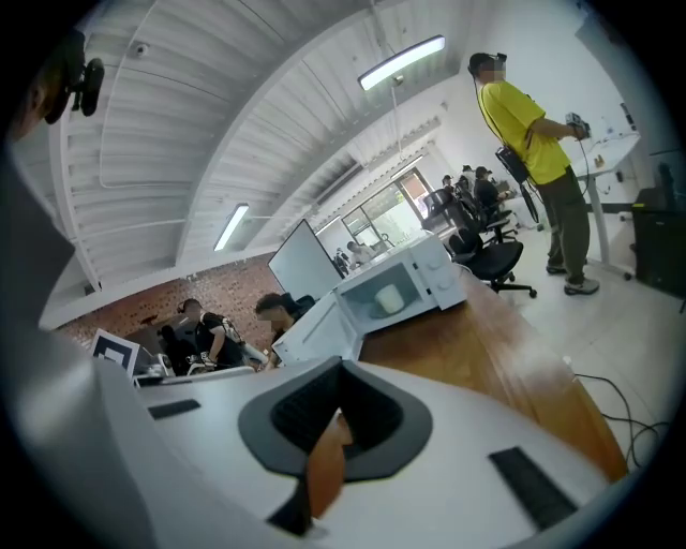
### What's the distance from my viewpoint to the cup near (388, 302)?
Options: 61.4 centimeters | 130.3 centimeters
61.4 centimeters

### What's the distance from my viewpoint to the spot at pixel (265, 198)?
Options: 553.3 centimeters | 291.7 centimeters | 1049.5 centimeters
291.7 centimeters

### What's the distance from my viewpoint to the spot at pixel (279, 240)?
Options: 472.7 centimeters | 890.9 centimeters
472.7 centimeters

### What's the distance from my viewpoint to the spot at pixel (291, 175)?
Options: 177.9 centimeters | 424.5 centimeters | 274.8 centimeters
274.8 centimeters

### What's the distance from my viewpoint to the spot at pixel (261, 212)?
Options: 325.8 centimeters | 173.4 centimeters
325.8 centimeters

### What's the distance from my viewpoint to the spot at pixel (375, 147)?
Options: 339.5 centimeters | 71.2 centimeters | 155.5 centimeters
339.5 centimeters

